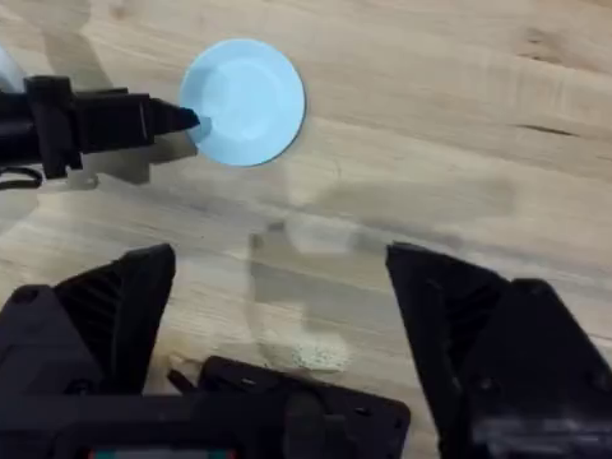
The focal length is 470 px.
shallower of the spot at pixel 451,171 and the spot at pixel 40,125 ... the spot at pixel 40,125
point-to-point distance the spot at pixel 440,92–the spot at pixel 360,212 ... 13.0 cm
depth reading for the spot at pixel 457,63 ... 42.6 cm
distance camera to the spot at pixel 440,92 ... 42.8 cm
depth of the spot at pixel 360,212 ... 43.6 cm
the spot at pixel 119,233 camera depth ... 43.7 cm
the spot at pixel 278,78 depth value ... 41.9 cm
